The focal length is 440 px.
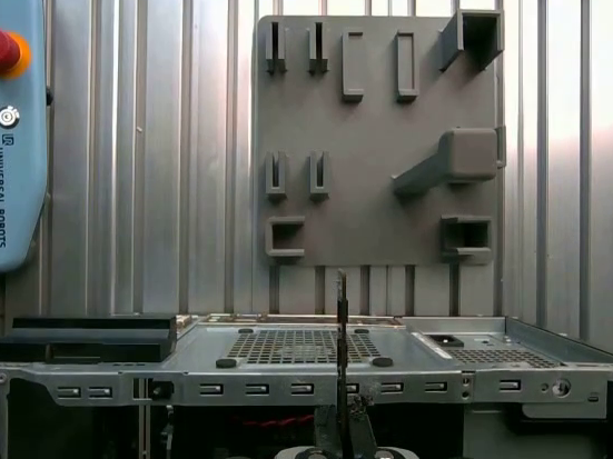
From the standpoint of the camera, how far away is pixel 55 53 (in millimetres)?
385

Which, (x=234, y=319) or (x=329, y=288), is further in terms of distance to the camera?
(x=329, y=288)

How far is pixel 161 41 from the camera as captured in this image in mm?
388

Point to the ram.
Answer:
(342, 327)

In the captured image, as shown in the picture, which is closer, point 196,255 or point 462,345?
point 462,345

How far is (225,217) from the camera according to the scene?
15.06 inches

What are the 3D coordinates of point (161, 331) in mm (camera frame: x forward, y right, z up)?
(246, -81, -57)

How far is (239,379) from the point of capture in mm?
211

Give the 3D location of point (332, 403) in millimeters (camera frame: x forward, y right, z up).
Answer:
(211, 12, -85)

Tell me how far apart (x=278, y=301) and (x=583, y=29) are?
0.37 metres

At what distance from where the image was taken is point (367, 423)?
0.441ft

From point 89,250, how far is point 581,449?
0.38 metres

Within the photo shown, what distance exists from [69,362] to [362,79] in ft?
0.99

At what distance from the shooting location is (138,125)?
1.261 feet

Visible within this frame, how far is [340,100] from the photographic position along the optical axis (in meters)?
0.38

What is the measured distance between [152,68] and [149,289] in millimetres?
192

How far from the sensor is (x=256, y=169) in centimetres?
38.2
